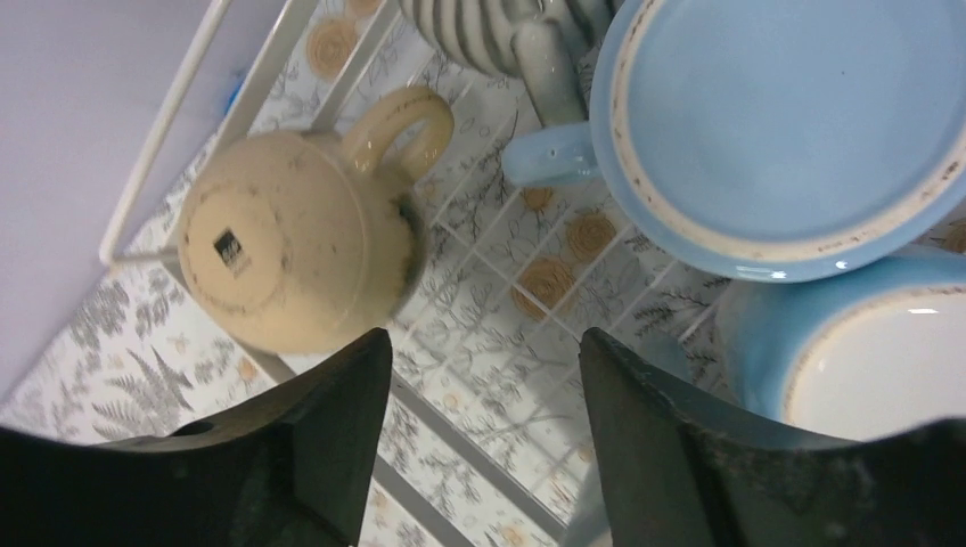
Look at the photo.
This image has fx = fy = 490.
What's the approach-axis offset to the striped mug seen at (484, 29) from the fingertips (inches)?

Still 4 inches.

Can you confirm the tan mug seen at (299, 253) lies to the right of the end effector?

No.

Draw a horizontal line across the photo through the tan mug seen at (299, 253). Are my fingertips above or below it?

The fingertips appear below the tan mug seen at (299, 253) in the photo.

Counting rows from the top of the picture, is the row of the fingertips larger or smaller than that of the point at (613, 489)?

The row number is smaller for the fingertips.

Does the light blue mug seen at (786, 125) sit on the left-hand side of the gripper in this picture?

No.

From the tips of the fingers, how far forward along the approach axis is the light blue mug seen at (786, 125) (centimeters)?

It's 3 centimeters.

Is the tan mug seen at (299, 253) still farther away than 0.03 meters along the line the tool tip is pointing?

Yes.

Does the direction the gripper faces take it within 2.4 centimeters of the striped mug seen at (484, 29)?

No.

